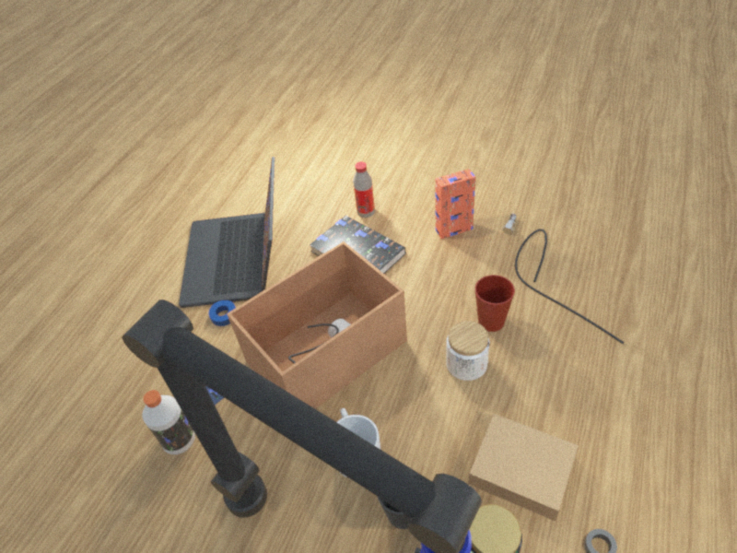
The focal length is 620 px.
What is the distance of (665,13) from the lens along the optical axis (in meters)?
2.27

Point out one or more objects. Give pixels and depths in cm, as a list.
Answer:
- book [361,241]: 155.9 cm
- box [454,203]: 150.0 cm
- bottle [363,191]: 158.5 cm

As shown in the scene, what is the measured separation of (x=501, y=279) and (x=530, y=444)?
362 mm

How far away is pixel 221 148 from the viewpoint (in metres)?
1.92

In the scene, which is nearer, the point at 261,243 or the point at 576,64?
the point at 261,243

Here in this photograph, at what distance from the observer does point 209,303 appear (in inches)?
58.41

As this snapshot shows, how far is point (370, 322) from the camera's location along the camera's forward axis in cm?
122.6

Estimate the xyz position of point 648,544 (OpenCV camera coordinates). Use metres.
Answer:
(0.473, 0.453, 1.042)

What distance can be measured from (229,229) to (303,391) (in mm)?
614

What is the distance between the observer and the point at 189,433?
1221 millimetres

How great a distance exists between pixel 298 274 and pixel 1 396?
71.4 cm

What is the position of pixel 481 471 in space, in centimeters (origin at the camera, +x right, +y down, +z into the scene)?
(20.2, 34.9, 110.4)

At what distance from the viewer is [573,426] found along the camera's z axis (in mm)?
1198

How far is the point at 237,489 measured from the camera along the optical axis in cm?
105.4

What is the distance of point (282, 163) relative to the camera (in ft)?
6.06

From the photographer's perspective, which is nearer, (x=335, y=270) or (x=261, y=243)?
(x=335, y=270)

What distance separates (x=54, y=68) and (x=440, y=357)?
1.98 metres

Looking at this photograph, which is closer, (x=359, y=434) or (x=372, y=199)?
(x=359, y=434)
